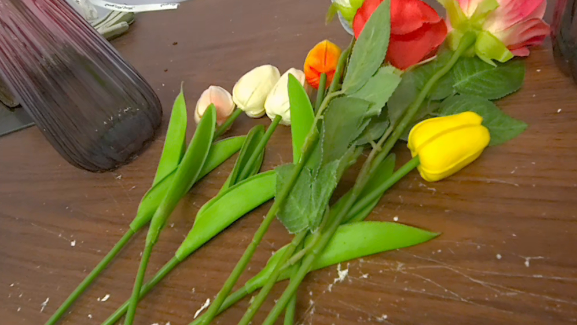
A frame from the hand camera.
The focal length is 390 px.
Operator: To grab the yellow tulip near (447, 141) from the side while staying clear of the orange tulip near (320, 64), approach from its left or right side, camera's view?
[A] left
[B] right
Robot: [B]
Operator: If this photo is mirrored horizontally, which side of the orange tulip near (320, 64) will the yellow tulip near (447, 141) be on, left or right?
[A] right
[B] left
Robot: [B]
